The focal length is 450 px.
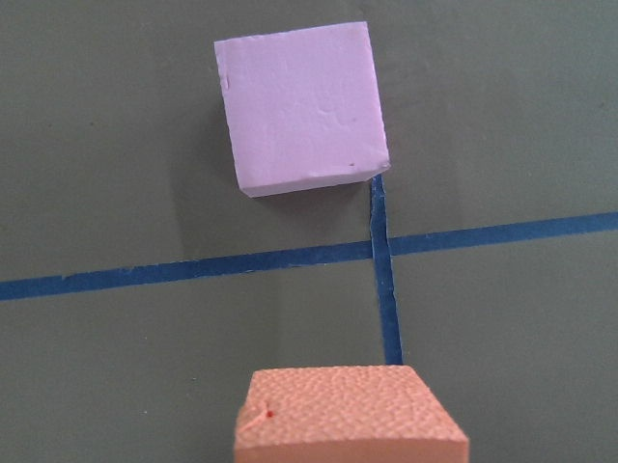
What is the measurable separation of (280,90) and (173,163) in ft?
0.278

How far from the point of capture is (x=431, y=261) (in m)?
0.243

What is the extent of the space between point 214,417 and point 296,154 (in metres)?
0.149

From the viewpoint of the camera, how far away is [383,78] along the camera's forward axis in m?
0.240

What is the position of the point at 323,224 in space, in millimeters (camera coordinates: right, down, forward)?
(8, -5, 240)

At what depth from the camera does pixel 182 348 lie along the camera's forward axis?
0.776 feet

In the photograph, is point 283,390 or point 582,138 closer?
point 283,390

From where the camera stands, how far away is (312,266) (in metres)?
0.240

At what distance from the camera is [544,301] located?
247 mm

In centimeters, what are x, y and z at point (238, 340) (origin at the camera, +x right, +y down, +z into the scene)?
(-3.8, 5.7, 23.8)

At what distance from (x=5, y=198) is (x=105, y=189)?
0.051 meters

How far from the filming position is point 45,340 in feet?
0.763

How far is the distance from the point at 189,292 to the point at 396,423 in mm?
149

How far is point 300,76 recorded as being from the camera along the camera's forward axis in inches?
7.02

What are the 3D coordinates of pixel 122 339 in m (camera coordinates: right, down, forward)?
(-0.098, 0.055, 0.235)

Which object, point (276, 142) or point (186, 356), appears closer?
point (276, 142)

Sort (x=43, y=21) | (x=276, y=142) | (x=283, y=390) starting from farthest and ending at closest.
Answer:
(x=43, y=21)
(x=276, y=142)
(x=283, y=390)

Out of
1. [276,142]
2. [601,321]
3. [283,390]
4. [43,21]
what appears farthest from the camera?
[601,321]

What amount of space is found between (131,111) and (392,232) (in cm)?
15.1

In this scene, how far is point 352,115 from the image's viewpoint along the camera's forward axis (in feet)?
0.588

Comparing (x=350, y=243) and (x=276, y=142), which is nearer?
(x=276, y=142)

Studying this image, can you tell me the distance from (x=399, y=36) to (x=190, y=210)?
0.476ft

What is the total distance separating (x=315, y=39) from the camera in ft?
0.585
